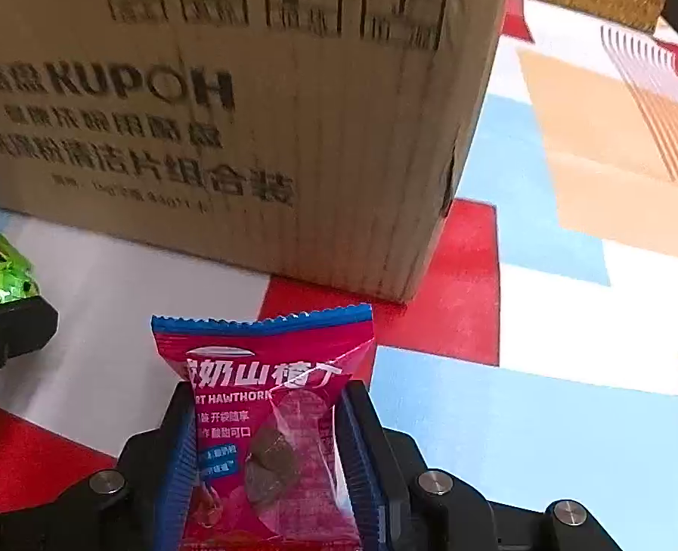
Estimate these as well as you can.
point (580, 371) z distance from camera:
17.0 centimeters
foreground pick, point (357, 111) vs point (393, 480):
point (393, 480)
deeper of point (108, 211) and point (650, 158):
point (650, 158)
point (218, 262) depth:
18.6 centimeters
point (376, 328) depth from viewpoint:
17.6 centimeters
